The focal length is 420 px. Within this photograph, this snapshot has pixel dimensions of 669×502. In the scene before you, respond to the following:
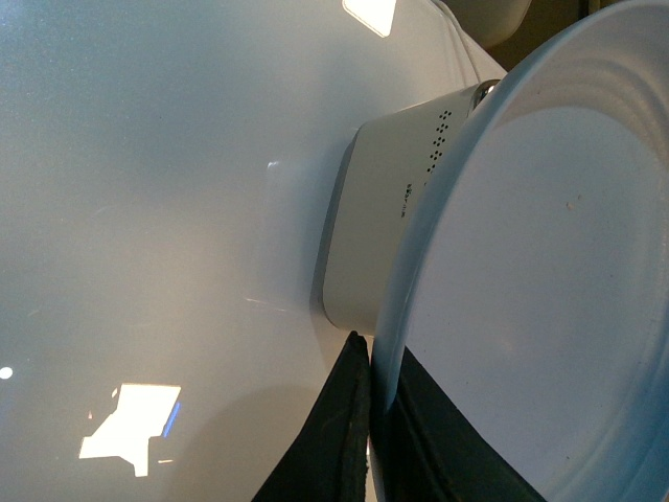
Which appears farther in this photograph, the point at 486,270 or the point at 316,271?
the point at 316,271

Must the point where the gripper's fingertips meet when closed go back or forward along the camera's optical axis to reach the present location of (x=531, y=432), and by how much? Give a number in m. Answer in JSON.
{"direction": "forward", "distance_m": 0.056}

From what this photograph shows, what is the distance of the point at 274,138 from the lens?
1.413ft

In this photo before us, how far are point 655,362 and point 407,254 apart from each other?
178 millimetres

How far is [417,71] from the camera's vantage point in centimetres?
56.3

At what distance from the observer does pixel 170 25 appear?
14.52 inches

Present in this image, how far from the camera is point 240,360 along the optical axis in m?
0.406

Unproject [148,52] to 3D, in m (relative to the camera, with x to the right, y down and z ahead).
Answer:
(-0.160, -0.176, 0.358)

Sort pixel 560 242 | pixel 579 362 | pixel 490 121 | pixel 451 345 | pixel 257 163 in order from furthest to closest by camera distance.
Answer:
pixel 257 163 → pixel 579 362 → pixel 560 242 → pixel 451 345 → pixel 490 121

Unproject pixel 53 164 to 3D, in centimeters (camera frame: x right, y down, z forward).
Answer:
(-21.3, -7.0, 31.5)

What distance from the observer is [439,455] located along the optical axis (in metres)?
0.064

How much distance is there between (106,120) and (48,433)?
24.7 cm

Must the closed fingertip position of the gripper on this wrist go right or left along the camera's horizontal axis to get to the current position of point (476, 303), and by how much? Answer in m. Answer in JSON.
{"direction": "right", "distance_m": 0.035}

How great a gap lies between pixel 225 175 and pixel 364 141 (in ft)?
0.516

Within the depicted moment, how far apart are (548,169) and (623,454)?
137 millimetres

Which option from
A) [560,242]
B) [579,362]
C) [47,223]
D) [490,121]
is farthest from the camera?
[47,223]

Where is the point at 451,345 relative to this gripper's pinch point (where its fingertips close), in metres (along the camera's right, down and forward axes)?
(0.026, 0.005, 0.022)

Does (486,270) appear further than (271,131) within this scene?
No

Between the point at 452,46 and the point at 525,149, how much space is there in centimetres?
56.8

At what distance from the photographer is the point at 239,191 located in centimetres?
40.8

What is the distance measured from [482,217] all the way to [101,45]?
35.3 cm

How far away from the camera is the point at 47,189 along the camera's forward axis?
0.313 m

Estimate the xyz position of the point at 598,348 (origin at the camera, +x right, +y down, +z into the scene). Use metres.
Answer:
(0.113, 0.039, 0.176)

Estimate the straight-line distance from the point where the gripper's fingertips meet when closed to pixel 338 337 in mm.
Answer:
381

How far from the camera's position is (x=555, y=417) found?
0.165 m

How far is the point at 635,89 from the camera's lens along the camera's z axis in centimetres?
14.0

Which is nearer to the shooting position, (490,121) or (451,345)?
(490,121)
